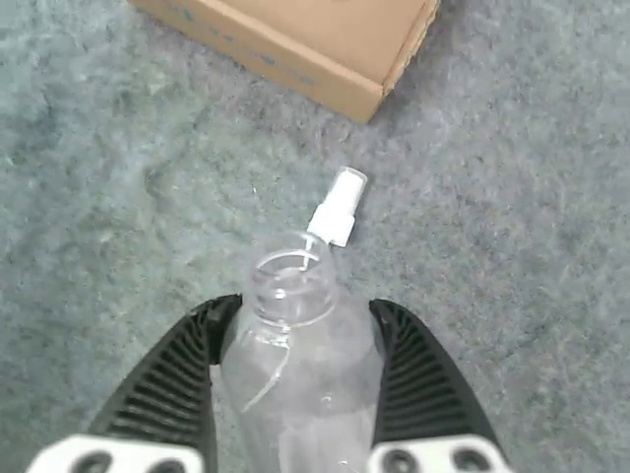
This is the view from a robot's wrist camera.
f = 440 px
1. How far from the brown cardboard box @ (285,64) is the spot at (57,153)? (in inches)
They're about 5.6 inches apart.
2. What's the depth of the brown cardboard box @ (285,64) in this frame? (in inches)
Close to 9.1 inches.
3. Need depth of the spot at (57,153) from the camera. (in inches)
10.1 inches.
4. How far off is the spot at (569,240) from whoever took this picture? (in inches)
It's 10.4 inches away.
